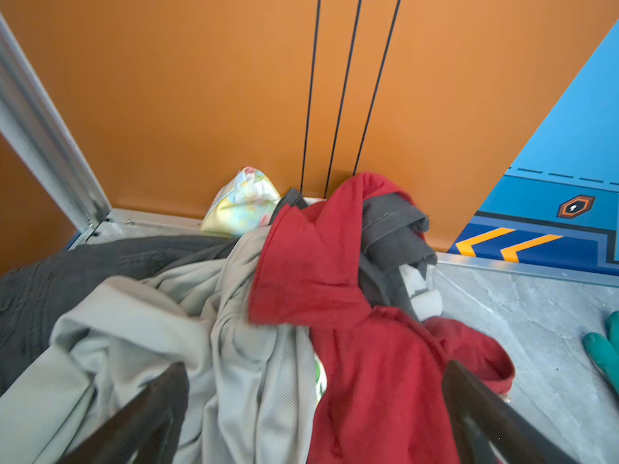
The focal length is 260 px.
Operator: Tell me whether the white cloth near (138, 326) sits left of the fingers. Reply YES or NO.
Robot: YES
Operator: What's the along-axis gap between the gripper tips and the white cloth near (138, 326)?
Robot: ~8.4 centimetres
Operator: What side-to-side motion aligns the claw with the dark grey fabric near (9, 311)?
Robot: left: 31.1 centimetres
Operator: how far forward must the claw go to be level with the dark grey fabric near (9, 311)
Robot: ~14.3 centimetres
